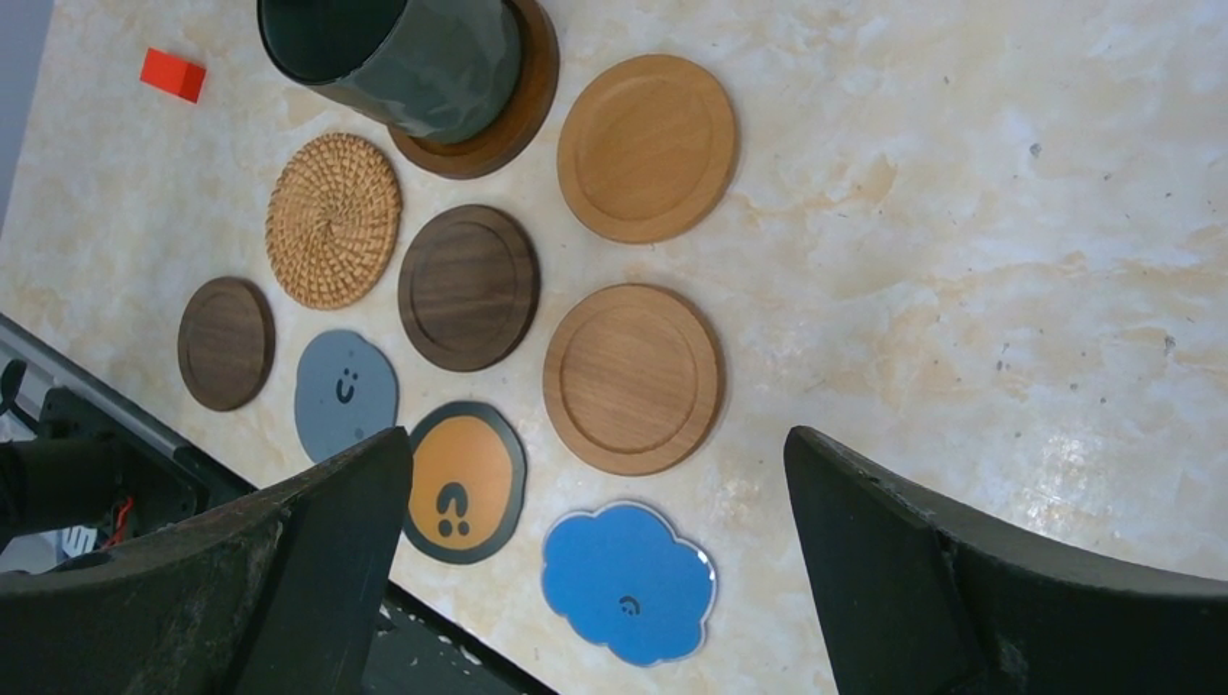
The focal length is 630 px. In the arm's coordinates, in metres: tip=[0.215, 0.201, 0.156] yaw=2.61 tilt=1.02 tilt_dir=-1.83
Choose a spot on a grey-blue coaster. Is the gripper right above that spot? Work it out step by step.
Grey-blue coaster: pixel (346, 377)
Where the gripper would land: (733, 426)
Error right in the image ≈ -0.231 m
Error up in the image ≈ 0.026 m
Image right, in the arm's axes = (cos(yaw), sin(yaw)) = (cos(2.61), sin(2.61)) = (-0.862, 0.507)
Image up, in the arm's axes = (-sin(yaw), cos(yaw)) = (-0.507, -0.862)
Move = error right × image right + error up × image up = -0.231 × (-0.862, 0.507) + 0.026 × (-0.507, -0.862) = (0.186, -0.140) m
Goal = tip + move = (0.215, 0.201) + (0.186, -0.140) = (0.401, 0.061) m
Distance to move = √(0.186² + (-0.140)²) = 0.233 m
Lined up (within 0.02 m)? 0.233 ≥ 0.02, so no
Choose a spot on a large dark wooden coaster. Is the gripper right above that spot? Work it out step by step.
Large dark wooden coaster: pixel (471, 283)
Where the gripper would land: (733, 426)
Error right in the image ≈ -0.137 m
Error up in the image ≈ 0.074 m
Image right, in the arm's axes = (cos(yaw), sin(yaw)) = (cos(2.61), sin(2.61)) = (-0.862, 0.507)
Image up, in the arm's axes = (-sin(yaw), cos(yaw)) = (-0.507, -0.862)
Move = error right × image right + error up × image up = -0.137 × (-0.862, 0.507) + 0.074 × (-0.507, -0.862) = (0.081, -0.133) m
Goal = tip + move = (0.215, 0.201) + (0.081, -0.133) = (0.296, 0.068) m
Distance to move = √(0.081² + (-0.133)²) = 0.156 m
Lined up (within 0.02 m)? 0.156 ≥ 0.02, so no
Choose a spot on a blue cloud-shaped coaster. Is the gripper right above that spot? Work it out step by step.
Blue cloud-shaped coaster: pixel (629, 578)
Where the gripper would land: (733, 426)
Error right in the image ≈ -0.051 m
Error up in the image ≈ -0.073 m
Image right, in the arm's axes = (cos(yaw), sin(yaw)) = (cos(2.61), sin(2.61)) = (-0.862, 0.507)
Image up, in the arm's axes = (-sin(yaw), cos(yaw)) = (-0.507, -0.862)
Move = error right × image right + error up × image up = -0.051 × (-0.862, 0.507) + (-0.073) × (-0.507, -0.862) = (0.081, 0.037) m
Goal = tip + move = (0.215, 0.201) + (0.081, 0.037) = (0.296, 0.238) m
Distance to move = √(0.081² + 0.037²) = 0.089 m
Lined up (within 0.02 m)? 0.089 ≥ 0.02, so no
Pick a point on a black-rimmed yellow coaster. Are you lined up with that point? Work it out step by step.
Black-rimmed yellow coaster: pixel (467, 495)
Where the gripper would land: (733, 426)
Error right in the image ≈ -0.144 m
Error up in the image ≈ -0.039 m
Image right, in the arm's axes = (cos(yaw), sin(yaw)) = (cos(2.61), sin(2.61)) = (-0.862, 0.507)
Image up, in the arm's axes = (-sin(yaw), cos(yaw)) = (-0.507, -0.862)
Move = error right × image right + error up × image up = -0.144 × (-0.862, 0.507) + (-0.039) × (-0.507, -0.862) = (0.144, -0.039) m
Goal = tip + move = (0.215, 0.201) + (0.144, -0.039) = (0.359, 0.162) m
Distance to move = √(0.144² + (-0.039)²) = 0.149 m
Lined up (within 0.02 m)? 0.149 ≥ 0.02, so no
